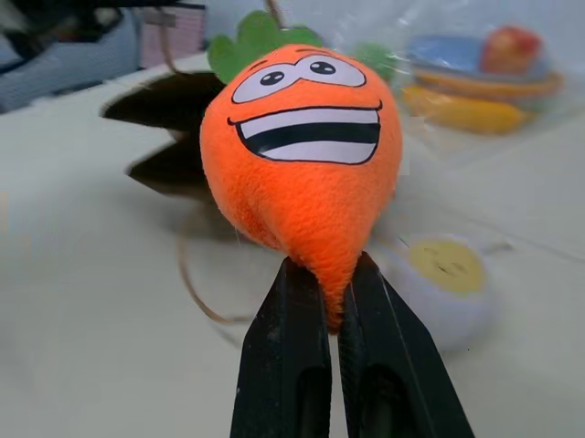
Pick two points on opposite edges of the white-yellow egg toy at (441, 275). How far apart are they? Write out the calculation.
True size ≈ 6.6 cm
Edges: (414, 239), (481, 329)
Size in the image = sqrt((481 - 414)^2 + (329 - 239)^2) = 112 px
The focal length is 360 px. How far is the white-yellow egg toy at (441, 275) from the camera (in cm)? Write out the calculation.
Depth = focal length * true size / size in the image = 360 * 6.6 / 112 = 21.2 cm
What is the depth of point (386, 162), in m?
0.10
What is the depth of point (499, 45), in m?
0.45
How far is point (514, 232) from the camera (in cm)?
29.1
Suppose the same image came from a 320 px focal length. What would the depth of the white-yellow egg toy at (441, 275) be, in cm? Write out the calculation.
Depth = focal length * true size / size in the image = 320 * 6.6 / 112 = 18.9 cm
